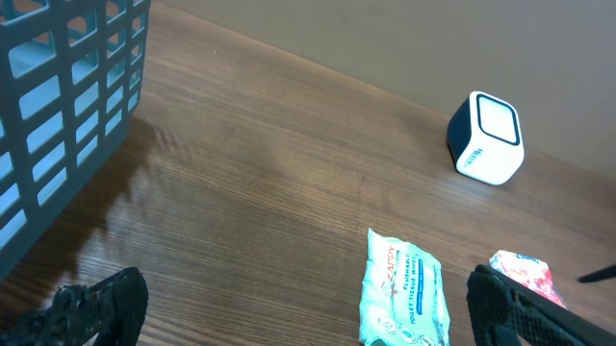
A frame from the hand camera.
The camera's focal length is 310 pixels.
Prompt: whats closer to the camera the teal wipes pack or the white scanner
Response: Looks like the teal wipes pack.

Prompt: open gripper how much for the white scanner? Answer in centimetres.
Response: I'd estimate 11.8 centimeters.

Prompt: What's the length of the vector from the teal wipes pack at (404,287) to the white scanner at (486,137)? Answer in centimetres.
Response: Best guess: 29.2 centimeters.

